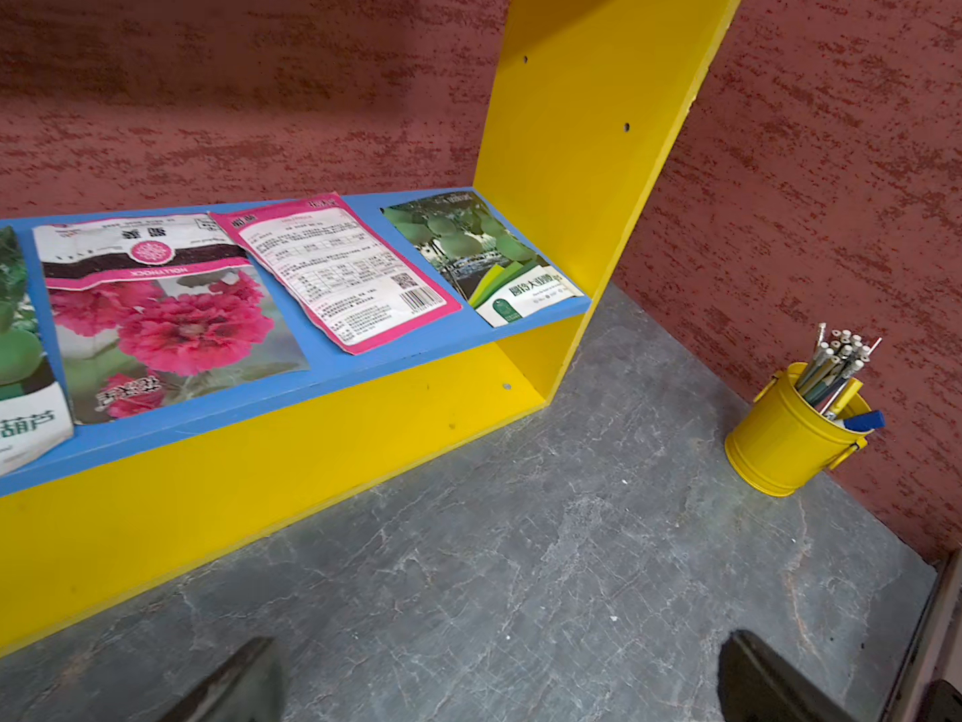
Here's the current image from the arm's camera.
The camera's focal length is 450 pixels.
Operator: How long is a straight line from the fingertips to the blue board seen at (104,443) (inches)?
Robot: 8.9 in.
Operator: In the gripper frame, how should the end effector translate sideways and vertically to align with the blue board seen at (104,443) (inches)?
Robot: 7.5 in to the left; 1.1 in down.
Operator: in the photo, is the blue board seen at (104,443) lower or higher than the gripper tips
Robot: Higher.
